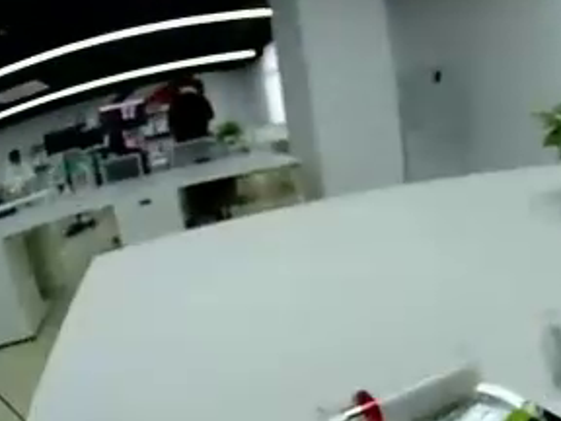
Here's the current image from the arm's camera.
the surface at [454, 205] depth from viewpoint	1.04 m
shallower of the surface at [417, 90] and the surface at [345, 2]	the surface at [345, 2]
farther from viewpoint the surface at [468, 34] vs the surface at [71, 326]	the surface at [468, 34]
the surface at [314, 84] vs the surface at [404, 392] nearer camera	the surface at [404, 392]
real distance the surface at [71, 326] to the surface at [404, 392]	0.59 m
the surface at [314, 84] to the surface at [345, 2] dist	0.66 m
